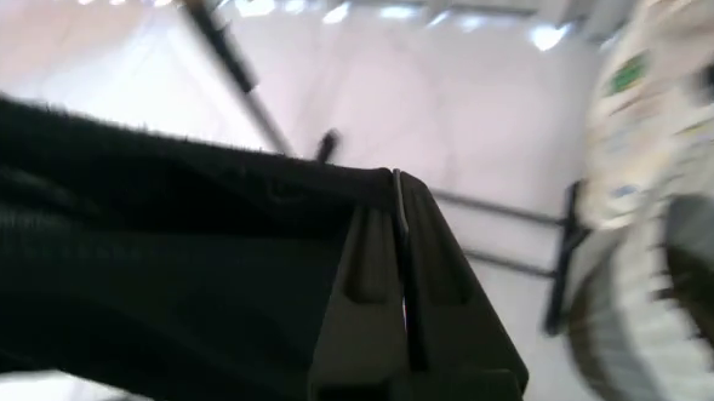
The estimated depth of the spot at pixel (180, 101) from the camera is 57.4 inches.
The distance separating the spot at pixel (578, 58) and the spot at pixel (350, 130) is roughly 28.9 inches.
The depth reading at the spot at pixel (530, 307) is 37.3 inches.
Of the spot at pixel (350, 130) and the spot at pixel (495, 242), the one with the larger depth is the spot at pixel (350, 130).
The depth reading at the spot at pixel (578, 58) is 46.6 inches.
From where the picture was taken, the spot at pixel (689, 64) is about 13.8 inches away.
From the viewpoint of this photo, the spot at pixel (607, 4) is 43.1 inches away.
